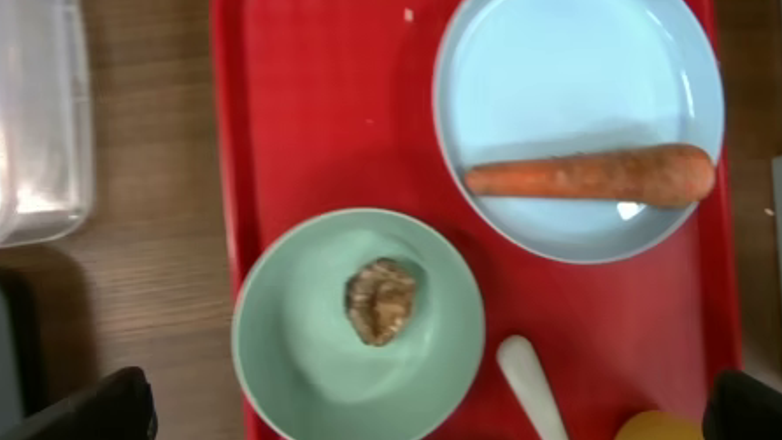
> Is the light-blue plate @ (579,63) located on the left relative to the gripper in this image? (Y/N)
N
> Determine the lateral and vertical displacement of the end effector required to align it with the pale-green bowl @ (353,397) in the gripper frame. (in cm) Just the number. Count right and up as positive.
[-4.2, -15.5]
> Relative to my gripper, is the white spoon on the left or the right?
right
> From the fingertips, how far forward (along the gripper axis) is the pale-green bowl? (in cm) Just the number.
15.2
